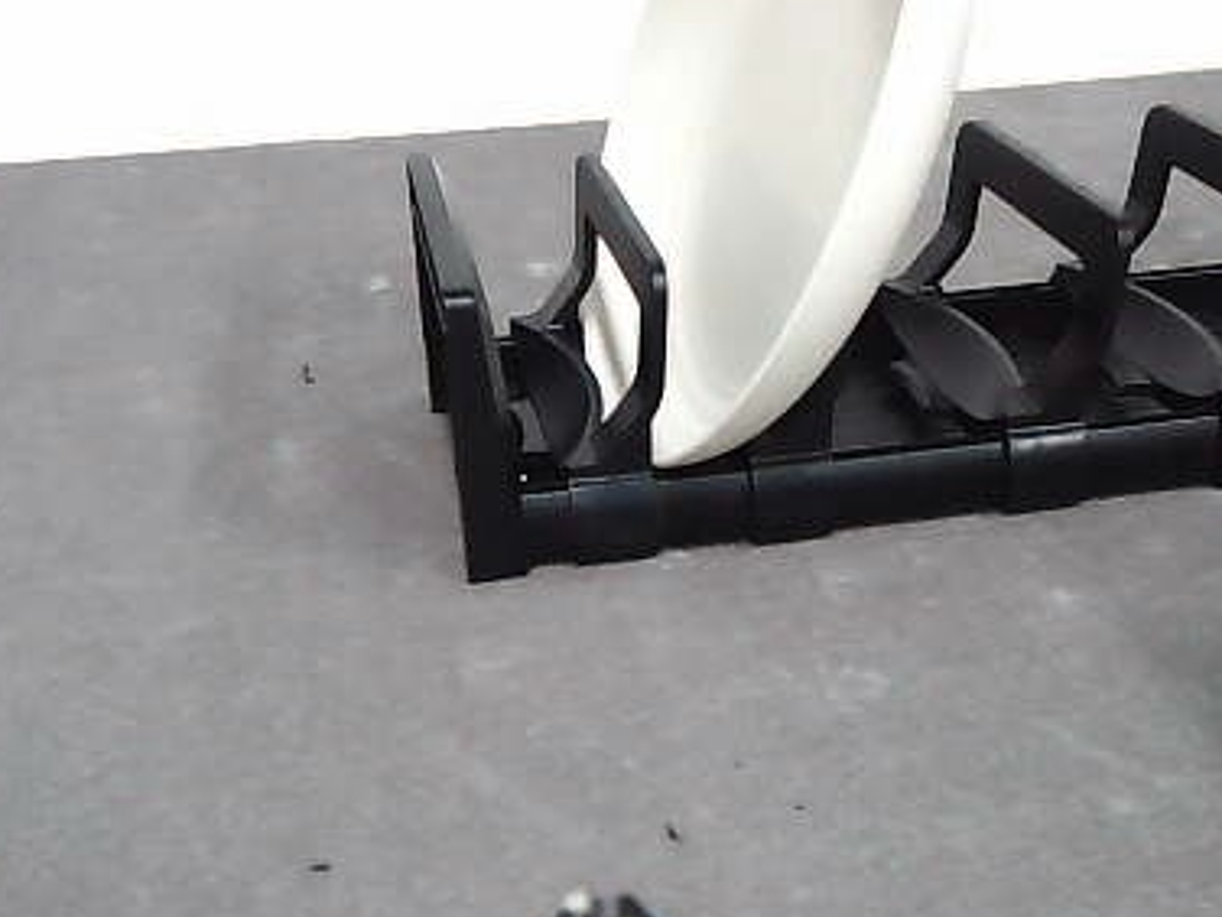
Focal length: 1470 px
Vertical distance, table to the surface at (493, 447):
3.7cm
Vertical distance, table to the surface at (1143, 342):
1.9cm
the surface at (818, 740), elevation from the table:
0.0cm
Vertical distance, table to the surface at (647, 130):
7.7cm
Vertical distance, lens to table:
20.6cm
